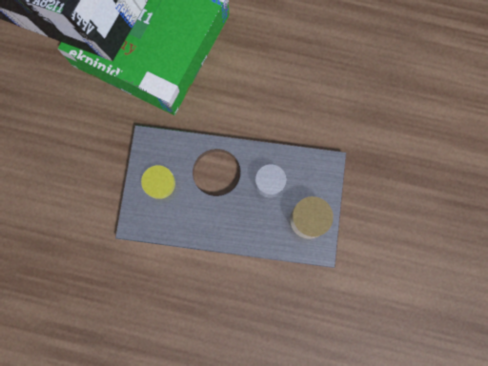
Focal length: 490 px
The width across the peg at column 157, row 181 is 2cm.
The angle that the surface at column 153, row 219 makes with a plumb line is 90°.
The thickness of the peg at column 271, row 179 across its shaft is 2cm.
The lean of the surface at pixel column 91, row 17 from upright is 17°.
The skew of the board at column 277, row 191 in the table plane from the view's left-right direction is 8°.
